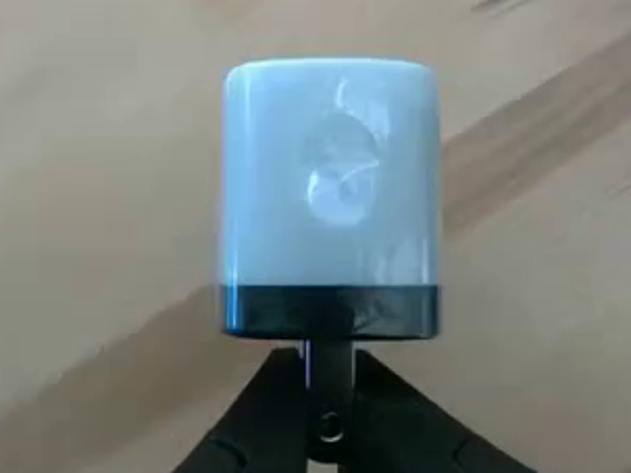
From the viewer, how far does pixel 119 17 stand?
0.463 ft

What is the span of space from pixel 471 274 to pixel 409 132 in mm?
51

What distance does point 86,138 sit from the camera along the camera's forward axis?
0.140 meters

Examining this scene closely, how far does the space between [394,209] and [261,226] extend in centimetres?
1.8

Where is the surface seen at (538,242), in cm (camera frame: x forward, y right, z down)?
(13.5, 4.3, 0.1)

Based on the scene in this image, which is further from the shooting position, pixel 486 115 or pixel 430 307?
pixel 486 115

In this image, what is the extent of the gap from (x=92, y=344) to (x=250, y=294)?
63mm

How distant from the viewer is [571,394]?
0.133 meters

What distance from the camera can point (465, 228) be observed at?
0.136 metres

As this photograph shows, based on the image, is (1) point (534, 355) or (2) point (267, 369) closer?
(2) point (267, 369)

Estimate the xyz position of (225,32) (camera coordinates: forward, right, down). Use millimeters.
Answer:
(140, -19, -41)

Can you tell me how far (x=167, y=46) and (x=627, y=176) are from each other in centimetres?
9.4

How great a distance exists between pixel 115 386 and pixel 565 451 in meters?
0.090

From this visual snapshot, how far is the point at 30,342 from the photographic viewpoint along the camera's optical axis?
13.8cm

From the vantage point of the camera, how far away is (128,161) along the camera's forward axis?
13.9 cm

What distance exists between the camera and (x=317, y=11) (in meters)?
0.139

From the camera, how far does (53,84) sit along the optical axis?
0.141 metres

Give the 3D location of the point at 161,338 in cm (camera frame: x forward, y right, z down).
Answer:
(13.7, -3.2, 2.1)

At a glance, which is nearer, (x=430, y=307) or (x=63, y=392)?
(x=430, y=307)

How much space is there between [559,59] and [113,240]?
0.095 m

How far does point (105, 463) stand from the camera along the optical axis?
0.136 m
